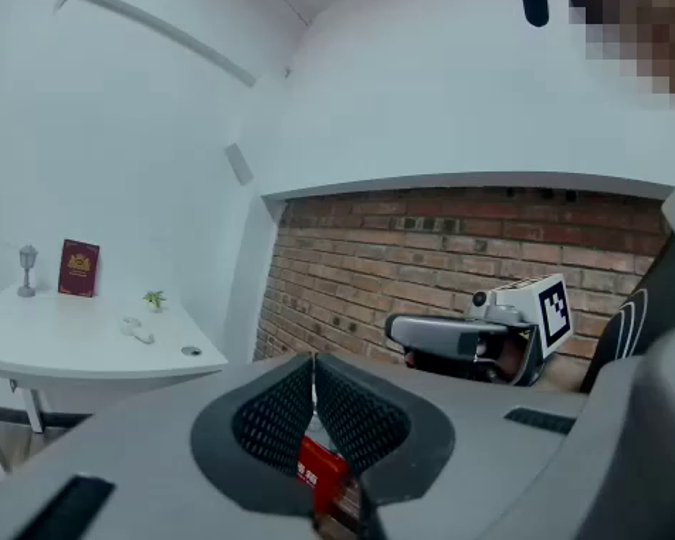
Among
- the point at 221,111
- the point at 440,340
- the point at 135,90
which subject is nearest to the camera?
the point at 440,340

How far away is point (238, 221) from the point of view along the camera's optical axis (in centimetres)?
103.3

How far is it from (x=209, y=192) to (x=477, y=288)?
1.227 metres

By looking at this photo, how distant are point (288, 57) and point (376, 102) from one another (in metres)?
1.034

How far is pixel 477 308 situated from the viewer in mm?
221

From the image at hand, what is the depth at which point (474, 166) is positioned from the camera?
0.496 meters

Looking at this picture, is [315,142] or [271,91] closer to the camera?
[315,142]

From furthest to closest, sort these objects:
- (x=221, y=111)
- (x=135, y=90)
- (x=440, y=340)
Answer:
(x=221, y=111) → (x=135, y=90) → (x=440, y=340)

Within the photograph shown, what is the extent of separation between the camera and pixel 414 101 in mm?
598

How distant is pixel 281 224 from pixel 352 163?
579mm

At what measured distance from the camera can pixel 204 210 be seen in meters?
0.950

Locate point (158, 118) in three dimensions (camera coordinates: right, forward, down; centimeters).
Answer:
(-83.1, 64.8, -70.9)

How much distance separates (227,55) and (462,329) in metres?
1.535

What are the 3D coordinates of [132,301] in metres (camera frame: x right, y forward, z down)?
(-0.915, 0.715, 0.167)

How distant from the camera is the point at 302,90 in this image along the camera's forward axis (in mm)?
979

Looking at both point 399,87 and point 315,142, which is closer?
point 399,87

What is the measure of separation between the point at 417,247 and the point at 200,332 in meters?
0.855

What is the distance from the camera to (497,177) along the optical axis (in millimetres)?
492

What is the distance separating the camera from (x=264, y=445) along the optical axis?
0.064 metres

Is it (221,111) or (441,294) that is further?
(221,111)

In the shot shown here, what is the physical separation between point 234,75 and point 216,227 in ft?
3.082

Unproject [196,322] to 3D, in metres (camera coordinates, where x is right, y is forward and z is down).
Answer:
(-0.753, 1.004, 0.302)

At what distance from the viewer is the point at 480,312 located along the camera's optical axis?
0.703 ft
